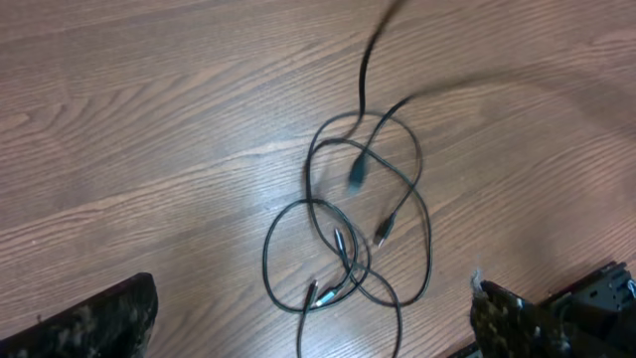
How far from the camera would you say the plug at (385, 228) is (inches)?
About 18.0 inches
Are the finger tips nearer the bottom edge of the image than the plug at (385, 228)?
Yes
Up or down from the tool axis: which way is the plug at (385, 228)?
Down
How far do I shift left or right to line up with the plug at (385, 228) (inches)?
Right by 3.6 inches
